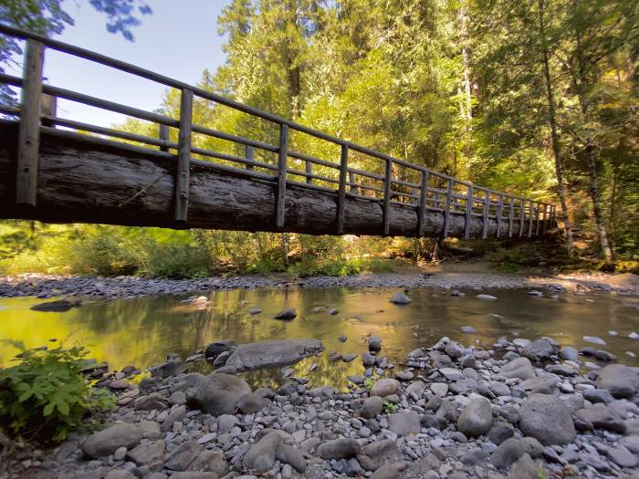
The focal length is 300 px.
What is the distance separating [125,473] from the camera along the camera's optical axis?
2562 mm

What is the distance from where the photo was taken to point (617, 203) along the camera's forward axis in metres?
13.0

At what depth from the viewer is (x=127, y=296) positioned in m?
11.1

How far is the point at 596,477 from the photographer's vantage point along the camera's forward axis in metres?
2.46

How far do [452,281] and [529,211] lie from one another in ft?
17.3

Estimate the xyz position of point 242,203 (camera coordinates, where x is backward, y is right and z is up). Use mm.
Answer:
(-3627, -929, 429)

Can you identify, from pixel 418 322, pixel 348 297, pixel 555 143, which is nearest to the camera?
pixel 418 322

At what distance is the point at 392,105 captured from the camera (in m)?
16.2

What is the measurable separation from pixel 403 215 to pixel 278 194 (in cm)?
338

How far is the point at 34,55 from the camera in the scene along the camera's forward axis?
7.16ft

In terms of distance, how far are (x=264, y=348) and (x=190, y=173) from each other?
11.7ft

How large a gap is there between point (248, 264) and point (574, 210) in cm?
1699

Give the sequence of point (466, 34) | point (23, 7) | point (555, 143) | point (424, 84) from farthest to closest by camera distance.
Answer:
point (466, 34), point (424, 84), point (555, 143), point (23, 7)

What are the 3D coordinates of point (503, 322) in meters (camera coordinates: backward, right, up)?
(-7.50, 4.59, -2.07)

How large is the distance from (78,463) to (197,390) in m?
1.27

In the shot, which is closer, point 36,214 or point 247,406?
point 36,214

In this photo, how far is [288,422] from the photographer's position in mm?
3426

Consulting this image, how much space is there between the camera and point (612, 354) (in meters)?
5.26

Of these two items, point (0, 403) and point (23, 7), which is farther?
point (23, 7)

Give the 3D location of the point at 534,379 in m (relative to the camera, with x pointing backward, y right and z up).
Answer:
(-4.17, 2.98, -1.93)

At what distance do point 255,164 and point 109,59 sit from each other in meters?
1.62

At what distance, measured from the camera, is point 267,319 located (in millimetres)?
8148

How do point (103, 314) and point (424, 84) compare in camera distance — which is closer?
point (103, 314)
